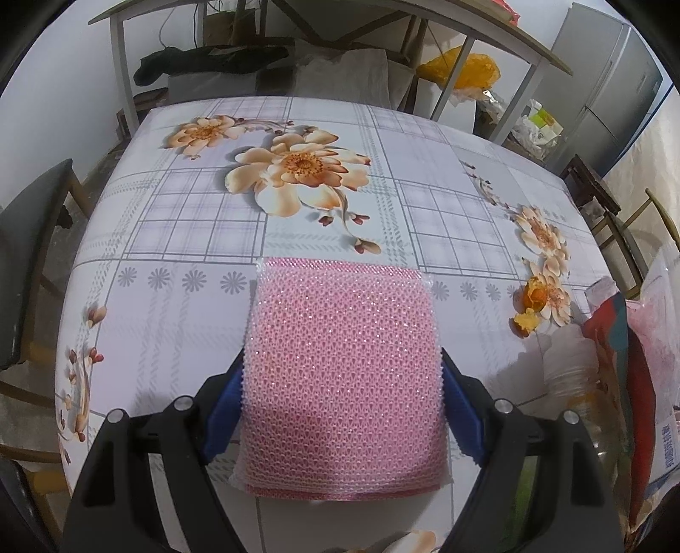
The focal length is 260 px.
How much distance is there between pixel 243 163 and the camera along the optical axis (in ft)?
0.632

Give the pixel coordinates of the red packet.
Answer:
(612, 340)

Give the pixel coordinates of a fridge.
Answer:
(612, 85)

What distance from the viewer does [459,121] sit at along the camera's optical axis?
1.141 metres

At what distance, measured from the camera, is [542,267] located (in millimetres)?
201

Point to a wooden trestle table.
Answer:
(488,25)

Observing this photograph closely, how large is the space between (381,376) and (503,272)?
158 millimetres

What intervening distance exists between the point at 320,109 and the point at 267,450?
0.330 meters

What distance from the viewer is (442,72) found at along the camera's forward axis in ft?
3.297

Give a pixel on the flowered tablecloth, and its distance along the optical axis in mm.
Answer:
(191,212), 159 mm

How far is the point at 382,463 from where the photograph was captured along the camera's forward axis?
0.076m

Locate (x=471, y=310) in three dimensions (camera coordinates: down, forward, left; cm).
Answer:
(1.6, 16.0, -8.9)

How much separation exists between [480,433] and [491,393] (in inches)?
3.57

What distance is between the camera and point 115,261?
0.129 metres

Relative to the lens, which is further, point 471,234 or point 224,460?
point 471,234

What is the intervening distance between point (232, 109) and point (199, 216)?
0.632 ft

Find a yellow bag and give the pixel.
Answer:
(472,68)

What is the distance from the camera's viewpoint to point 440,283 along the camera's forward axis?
0.544 ft

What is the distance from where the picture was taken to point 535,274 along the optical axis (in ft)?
0.635

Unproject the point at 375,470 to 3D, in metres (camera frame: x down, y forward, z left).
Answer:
(0.064, 0.075, -0.012)

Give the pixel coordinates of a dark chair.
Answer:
[30,264]

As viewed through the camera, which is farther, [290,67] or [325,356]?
[290,67]
